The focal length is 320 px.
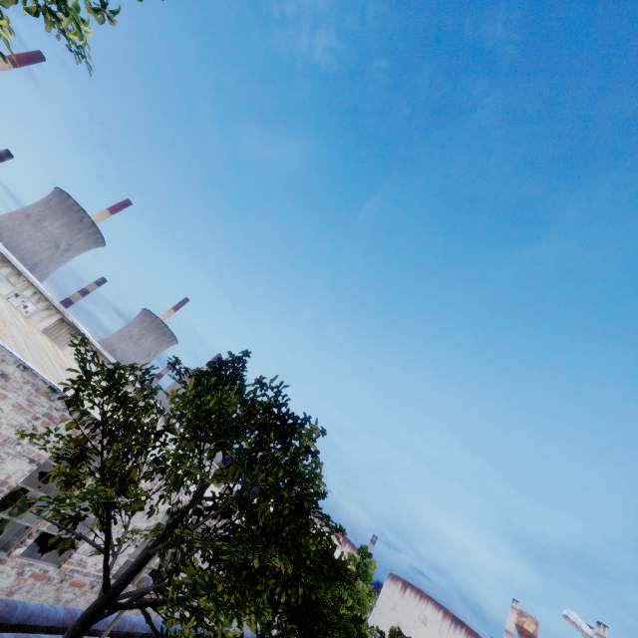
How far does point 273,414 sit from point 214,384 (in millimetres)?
2256

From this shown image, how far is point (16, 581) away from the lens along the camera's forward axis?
9.40m

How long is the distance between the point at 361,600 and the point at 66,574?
24.3 meters

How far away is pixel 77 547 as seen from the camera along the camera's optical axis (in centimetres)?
1075

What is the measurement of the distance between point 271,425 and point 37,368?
276 inches

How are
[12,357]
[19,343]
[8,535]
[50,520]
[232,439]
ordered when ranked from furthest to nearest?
[8,535]
[19,343]
[12,357]
[50,520]
[232,439]

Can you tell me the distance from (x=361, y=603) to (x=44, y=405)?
96.1 ft

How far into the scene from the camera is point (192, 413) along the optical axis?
5.81 m

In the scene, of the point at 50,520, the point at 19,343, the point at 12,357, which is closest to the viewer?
the point at 50,520

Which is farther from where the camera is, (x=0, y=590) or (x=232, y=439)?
(x=0, y=590)

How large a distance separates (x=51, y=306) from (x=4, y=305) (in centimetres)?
1953

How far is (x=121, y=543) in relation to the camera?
6.78 meters

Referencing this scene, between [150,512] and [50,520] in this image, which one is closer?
[50,520]

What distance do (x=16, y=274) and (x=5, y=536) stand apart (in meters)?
22.6

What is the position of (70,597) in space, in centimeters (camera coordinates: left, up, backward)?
(858, -961, -1100)

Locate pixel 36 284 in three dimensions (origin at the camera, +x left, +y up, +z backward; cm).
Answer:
(2229, 271, -2516)

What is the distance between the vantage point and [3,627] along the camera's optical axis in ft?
23.6

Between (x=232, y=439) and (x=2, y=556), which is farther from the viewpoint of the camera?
(x=2, y=556)

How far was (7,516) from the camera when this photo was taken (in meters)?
8.81

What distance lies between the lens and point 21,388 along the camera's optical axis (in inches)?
319

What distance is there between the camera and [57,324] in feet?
104

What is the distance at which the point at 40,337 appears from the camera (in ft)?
39.3

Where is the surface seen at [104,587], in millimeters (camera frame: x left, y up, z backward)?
(4017, -5024, -5965)
